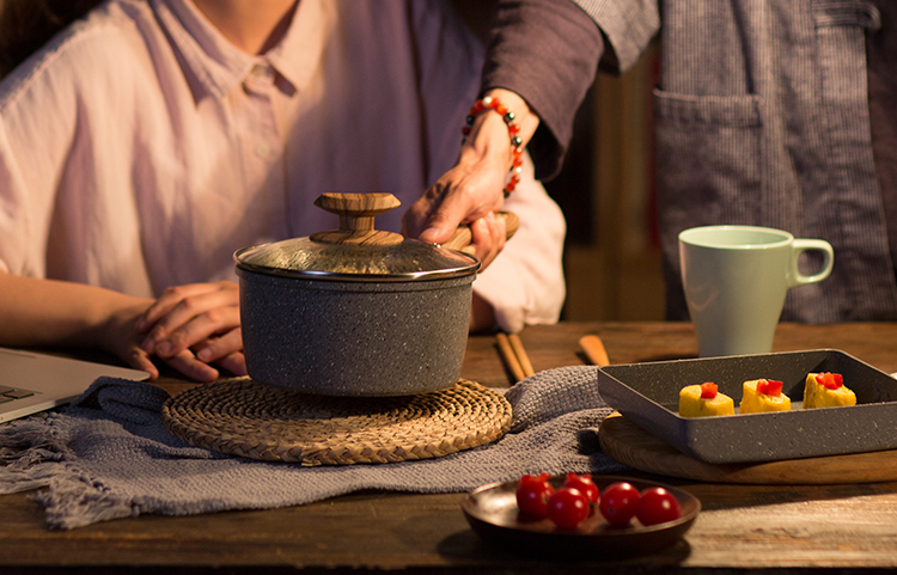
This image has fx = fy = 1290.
the cooking pot at pixel (355, 306) measured width (metres):
0.16
physically larger of the woven straw trivet, the glass pot lid:
woven straw trivet
the ceramic mug at pixel (742, 283) vs the woven straw trivet nearer:
woven straw trivet
camera range to the cooking pot at pixel (355, 306) (metres):
0.86
